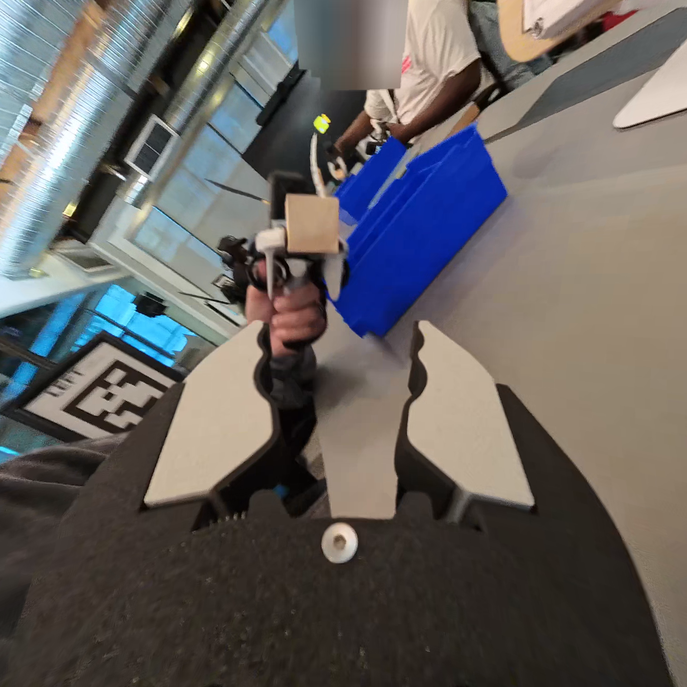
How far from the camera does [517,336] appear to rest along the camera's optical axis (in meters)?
0.25

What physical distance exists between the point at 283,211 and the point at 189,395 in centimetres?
31.7

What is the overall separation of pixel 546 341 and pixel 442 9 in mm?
1330

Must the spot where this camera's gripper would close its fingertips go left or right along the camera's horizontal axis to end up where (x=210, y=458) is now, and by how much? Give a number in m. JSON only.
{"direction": "left", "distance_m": 0.030}

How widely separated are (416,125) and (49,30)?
2.61 metres

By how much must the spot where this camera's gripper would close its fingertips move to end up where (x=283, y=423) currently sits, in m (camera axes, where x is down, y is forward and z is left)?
(0.153, 0.375, 0.108)

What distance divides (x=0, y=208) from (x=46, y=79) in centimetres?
135.5

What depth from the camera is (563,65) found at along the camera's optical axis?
519 millimetres

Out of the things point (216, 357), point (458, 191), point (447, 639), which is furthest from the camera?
point (458, 191)

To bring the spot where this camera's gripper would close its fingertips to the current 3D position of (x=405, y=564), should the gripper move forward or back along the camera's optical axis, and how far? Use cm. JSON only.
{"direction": "back", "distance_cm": 9.7}

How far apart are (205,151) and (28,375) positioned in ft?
12.62

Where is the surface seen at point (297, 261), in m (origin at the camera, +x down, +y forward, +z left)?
(-0.090, 0.317, 0.050)

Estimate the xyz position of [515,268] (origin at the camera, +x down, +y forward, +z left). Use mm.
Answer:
(-78, 298, -178)

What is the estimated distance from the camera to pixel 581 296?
0.728ft

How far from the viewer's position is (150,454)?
0.222ft

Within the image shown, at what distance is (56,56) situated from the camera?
6.563 ft

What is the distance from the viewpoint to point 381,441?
29.9cm

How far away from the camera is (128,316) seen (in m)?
4.87

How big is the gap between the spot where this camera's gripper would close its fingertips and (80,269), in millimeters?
5137

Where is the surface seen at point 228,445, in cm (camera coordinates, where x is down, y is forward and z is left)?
(2.5, 7.0, 2.8)

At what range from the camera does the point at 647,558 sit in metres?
0.12

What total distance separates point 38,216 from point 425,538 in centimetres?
415.2

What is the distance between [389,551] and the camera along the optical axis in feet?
0.16

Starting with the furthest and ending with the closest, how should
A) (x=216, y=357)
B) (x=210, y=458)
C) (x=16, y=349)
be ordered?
(x=16, y=349) > (x=216, y=357) > (x=210, y=458)

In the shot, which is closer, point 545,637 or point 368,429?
point 545,637

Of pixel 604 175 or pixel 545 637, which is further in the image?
pixel 604 175

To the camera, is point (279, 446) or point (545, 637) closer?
point (545, 637)
